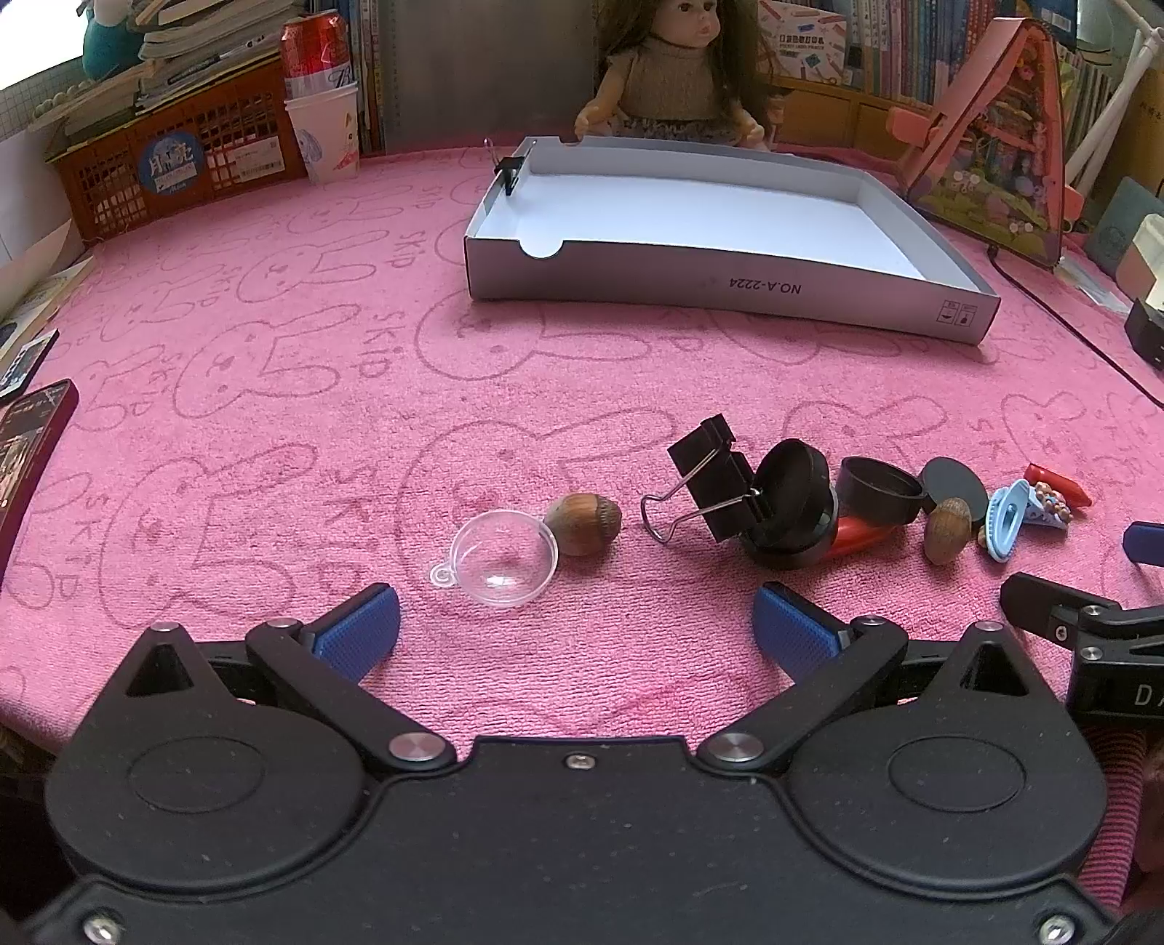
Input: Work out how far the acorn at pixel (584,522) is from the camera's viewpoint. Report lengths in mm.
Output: 158 millimetres
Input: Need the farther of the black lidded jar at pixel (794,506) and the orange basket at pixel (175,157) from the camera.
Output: the orange basket
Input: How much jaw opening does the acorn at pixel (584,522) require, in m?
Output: 0.021 metres
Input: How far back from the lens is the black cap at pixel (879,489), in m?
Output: 0.159 metres
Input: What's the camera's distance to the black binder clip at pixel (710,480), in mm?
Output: 154 millimetres
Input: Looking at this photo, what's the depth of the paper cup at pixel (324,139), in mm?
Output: 416 millimetres
